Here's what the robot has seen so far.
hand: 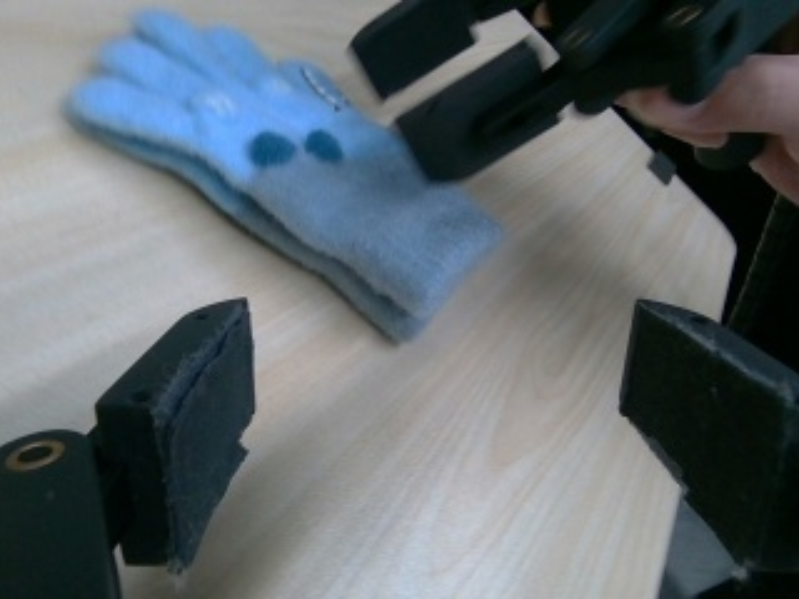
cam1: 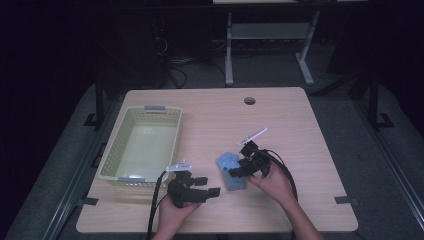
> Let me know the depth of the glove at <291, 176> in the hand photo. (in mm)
159 mm
